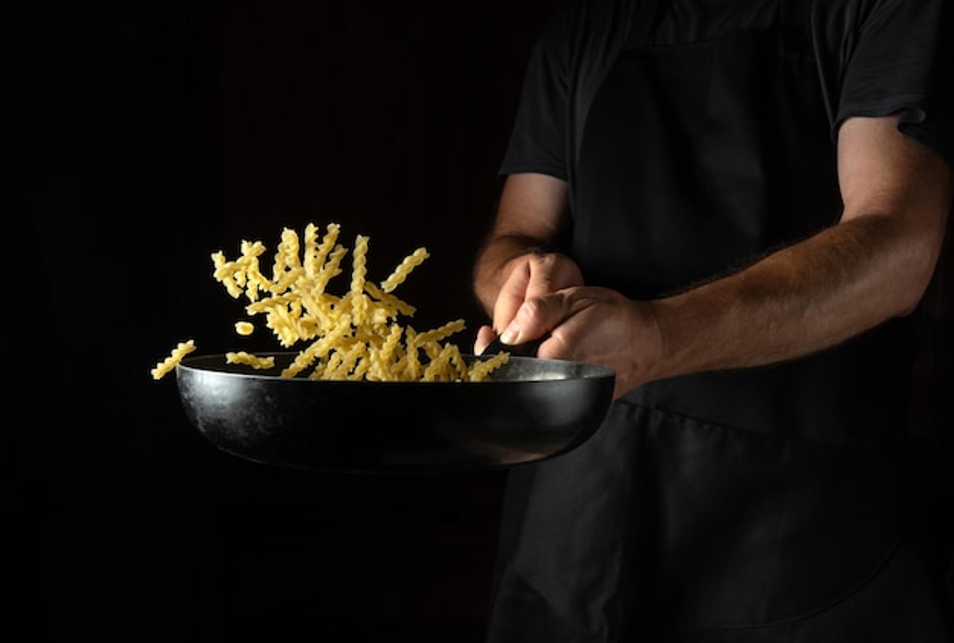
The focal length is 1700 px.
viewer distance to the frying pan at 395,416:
107.9 cm
